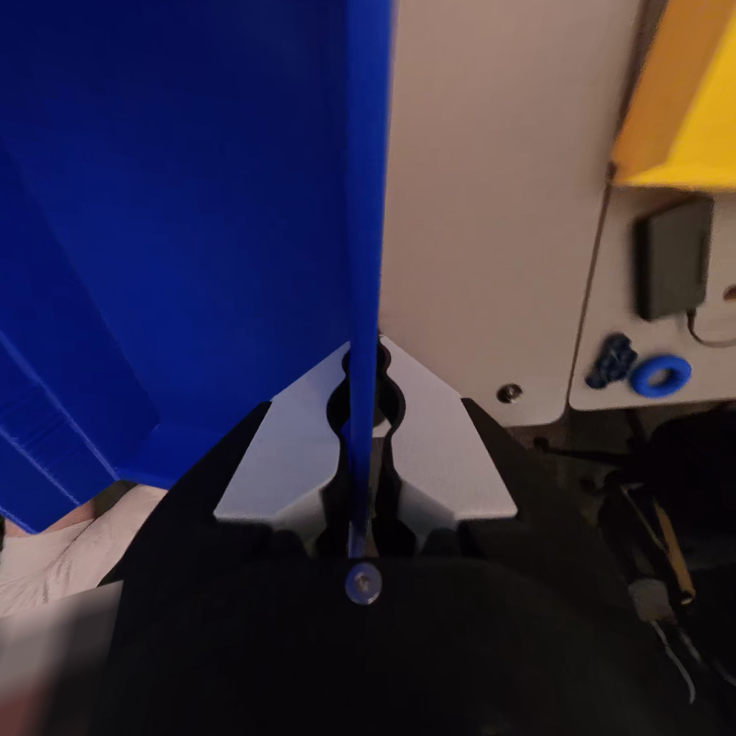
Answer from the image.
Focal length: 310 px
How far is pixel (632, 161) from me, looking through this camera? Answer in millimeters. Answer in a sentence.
Looking through the camera, pixel (632, 161) is about 277mm away.

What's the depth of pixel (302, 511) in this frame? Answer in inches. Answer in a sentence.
Seen from the camera, pixel (302, 511) lies at a depth of 2.6in.

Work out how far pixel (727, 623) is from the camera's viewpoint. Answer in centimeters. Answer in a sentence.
The depth of pixel (727, 623) is 68.1cm.

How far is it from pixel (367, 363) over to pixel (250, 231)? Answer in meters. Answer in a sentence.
From pixel (367, 363) to pixel (250, 231) it is 0.114m.

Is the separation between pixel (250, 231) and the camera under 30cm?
Yes

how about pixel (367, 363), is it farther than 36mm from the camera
Yes

